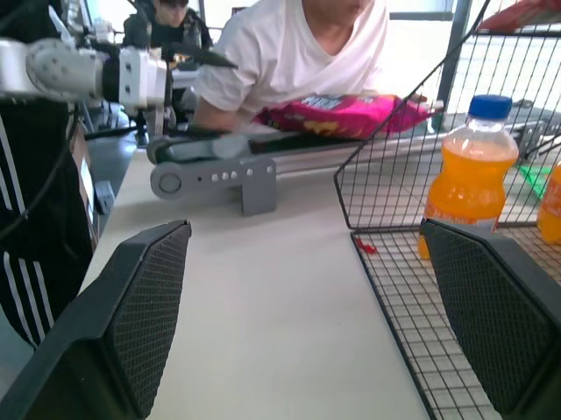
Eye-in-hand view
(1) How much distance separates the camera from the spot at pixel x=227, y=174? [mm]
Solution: 388 mm
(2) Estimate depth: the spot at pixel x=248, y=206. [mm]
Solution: 414 mm
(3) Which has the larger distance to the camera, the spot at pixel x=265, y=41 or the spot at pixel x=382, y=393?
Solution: the spot at pixel x=265, y=41
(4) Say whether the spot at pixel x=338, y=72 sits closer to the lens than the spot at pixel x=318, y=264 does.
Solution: no
